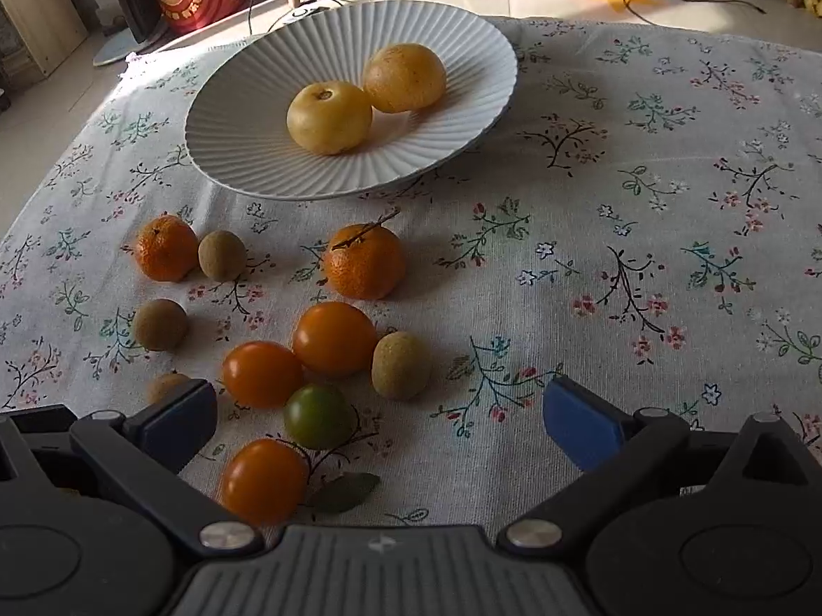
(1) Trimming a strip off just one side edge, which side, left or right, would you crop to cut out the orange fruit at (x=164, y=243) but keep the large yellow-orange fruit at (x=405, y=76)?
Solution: Left.
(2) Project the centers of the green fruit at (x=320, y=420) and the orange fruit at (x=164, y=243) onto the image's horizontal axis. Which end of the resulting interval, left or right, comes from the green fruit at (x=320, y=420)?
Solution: Right.
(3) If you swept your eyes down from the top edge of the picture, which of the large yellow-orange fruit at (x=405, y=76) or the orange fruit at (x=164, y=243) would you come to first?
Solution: The large yellow-orange fruit.
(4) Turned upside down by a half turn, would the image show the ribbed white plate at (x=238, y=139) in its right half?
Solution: Yes.
